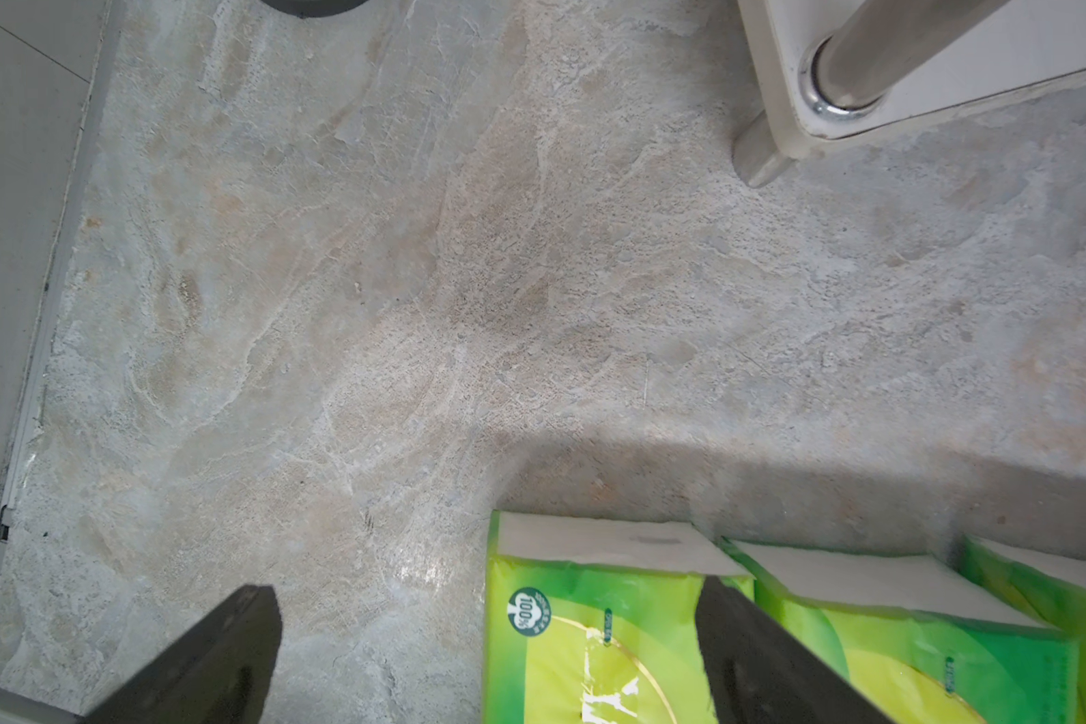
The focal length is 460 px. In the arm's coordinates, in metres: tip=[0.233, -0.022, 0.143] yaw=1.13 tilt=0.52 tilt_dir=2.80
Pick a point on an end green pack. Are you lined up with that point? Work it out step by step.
End green pack: pixel (597, 622)
Spot straight below the gripper: (508, 461)
Gap right in the image ≈ 0.034 m
Gap up in the image ≈ -0.041 m
Image right, in the arm's axes = (cos(yaw), sin(yaw)) = (cos(1.13), sin(1.13)) = (0.427, 0.904)
Image up, in the arm's axes = (-sin(yaw), cos(yaw)) = (-0.904, 0.427)
Move = gap right × image right + gap up × image up = 0.034 × (0.427, 0.904) + (-0.041) × (-0.904, 0.427) = (0.052, 0.013) m
New position = tip + move = (0.233, -0.022) + (0.052, 0.013) = (0.285, -0.009) m
Distance to move = √(0.052² + 0.013²) = 0.054 m
Lined up (within 0.02 m)? 0.054 ≥ 0.02, so no
